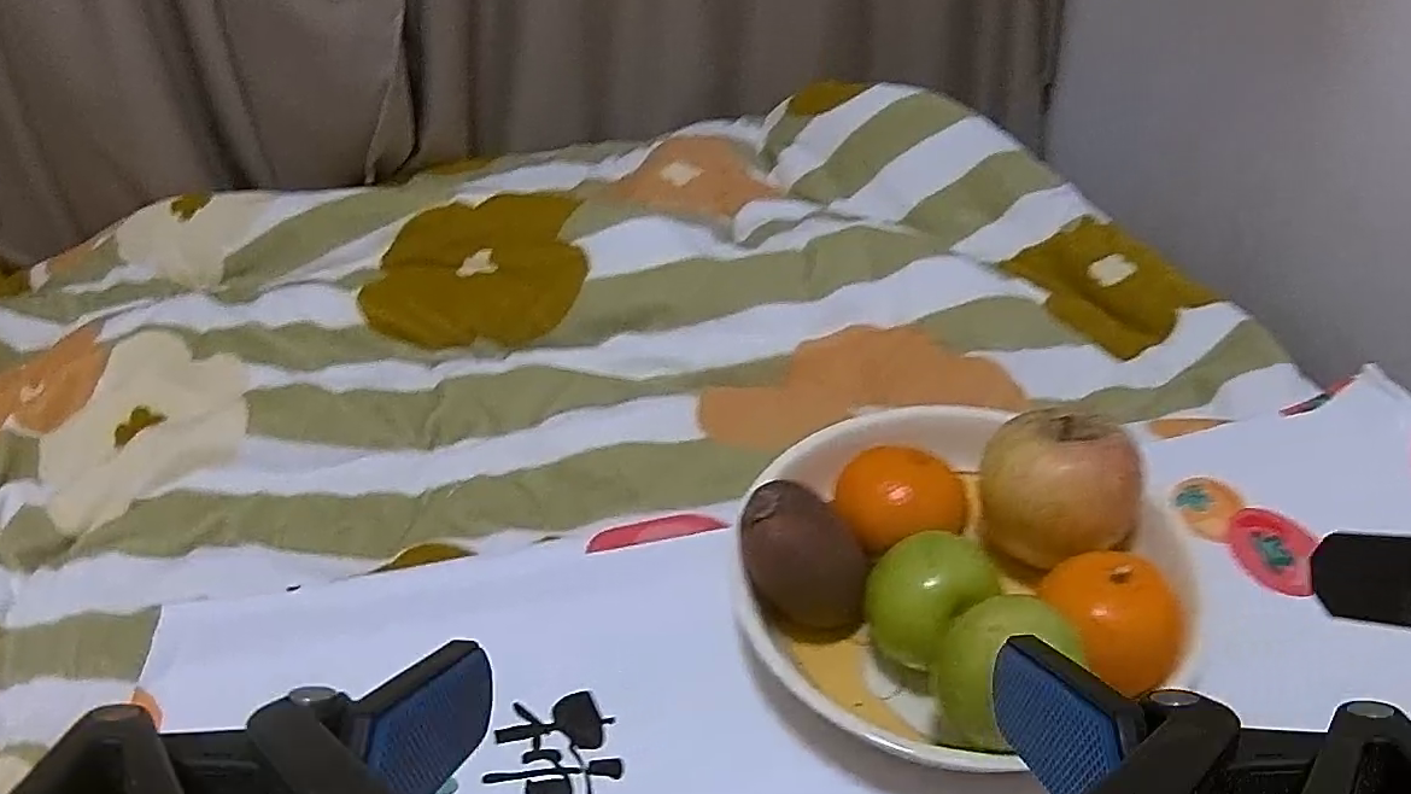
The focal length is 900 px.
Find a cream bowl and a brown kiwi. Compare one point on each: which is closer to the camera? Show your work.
Cream bowl: at (815, 704), depth ~ 29.9 cm
Brown kiwi: at (803, 553), depth ~ 33.3 cm
Comparison: 29.9 < 33.3
Answer: cream bowl
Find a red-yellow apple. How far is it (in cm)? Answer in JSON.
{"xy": [1063, 483], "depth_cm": 34.5}
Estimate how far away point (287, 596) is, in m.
0.39
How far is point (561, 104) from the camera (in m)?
1.28
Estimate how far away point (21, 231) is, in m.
1.09
